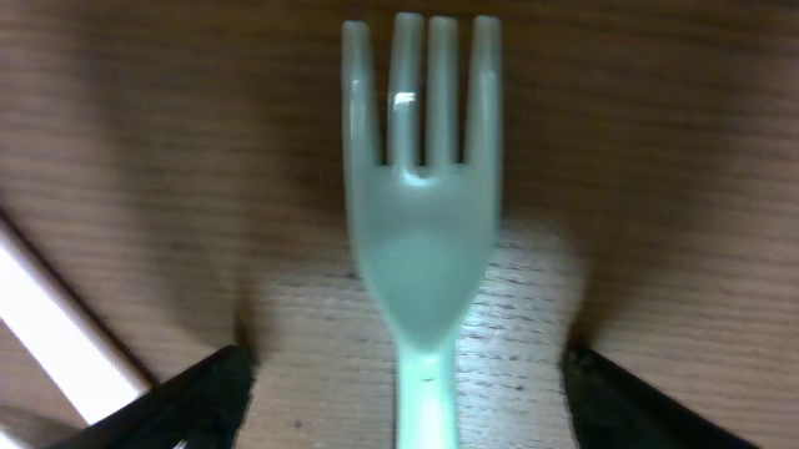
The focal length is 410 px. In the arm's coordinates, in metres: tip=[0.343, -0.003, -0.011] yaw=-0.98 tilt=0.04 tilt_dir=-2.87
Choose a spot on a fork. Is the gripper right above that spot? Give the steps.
Fork: at (422, 210)
Going straight down, the gripper lands at: (398, 368)
Offset right in the image ≈ 0.004 m
Offset up in the image ≈ 0.043 m
Image right, in the arm's axes = (cos(yaw), sin(yaw)) = (cos(-0.98), sin(-0.98)) = (0.557, -0.830)
Image up, in the arm's axes = (-sin(yaw), cos(yaw)) = (0.830, 0.557)
Move = offset right * image right + offset up * image up = 0.004 * (0.557, -0.830) + 0.043 * (0.830, 0.557) = (0.038, 0.021) m
Goal = tip + move = (0.343, -0.003) + (0.038, 0.021) = (0.381, 0.018) m
Distance to move = sqrt(0.038^2 + 0.021^2) = 0.043 m
Lined up (within 0.02 m)? 0.043 >= 0.02, so no
